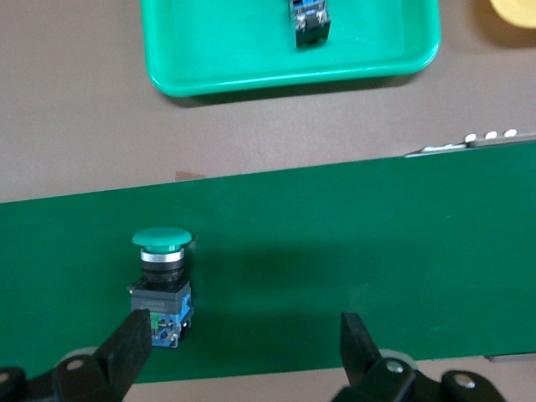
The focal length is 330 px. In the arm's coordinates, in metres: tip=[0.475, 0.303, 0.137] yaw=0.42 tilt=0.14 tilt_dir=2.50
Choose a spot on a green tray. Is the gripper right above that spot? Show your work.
Green tray: at (205, 46)
Going straight down, the gripper lands at: (261, 285)
Gap right in the image: about -0.055 m
Gap up in the image: about 0.208 m
Image right, in the arm's axes = (cos(yaw), sin(yaw)) = (cos(0.42), sin(0.42)) = (0.913, 0.408)
Image up, in the arm's axes = (-sin(yaw), cos(yaw)) = (-0.408, 0.913)
Move = gap right * image right + gap up * image up = -0.055 * (0.913, 0.408) + 0.208 * (-0.408, 0.913) = (-0.135, 0.167) m
Target = tip + move = (0.475, 0.303) + (-0.135, 0.167) = (0.340, 0.470) m
Distance to move = sqrt((-0.135)^2 + 0.167^2) = 0.215 m
Lined up (within 0.02 m)? 0.215 >= 0.02, so no
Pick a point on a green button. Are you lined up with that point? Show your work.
Green button: at (159, 240)
Going straight down, the gripper lands at: (261, 285)
Gap right in the image: about -0.066 m
Gap up in the image: about 0.035 m
Image right, in the arm's axes = (cos(yaw), sin(yaw)) = (cos(0.42), sin(0.42)) = (0.913, 0.408)
Image up, in the arm's axes = (-sin(yaw), cos(yaw)) = (-0.408, 0.913)
Move = gap right * image right + gap up * image up = -0.066 * (0.913, 0.408) + 0.035 * (-0.408, 0.913) = (-0.075, 0.005) m
Target = tip + move = (0.475, 0.303) + (-0.075, 0.005) = (0.400, 0.308) m
Distance to move = sqrt((-0.075)^2 + 0.005^2) = 0.075 m
Lined up (within 0.02 m)? 0.075 >= 0.02, so no
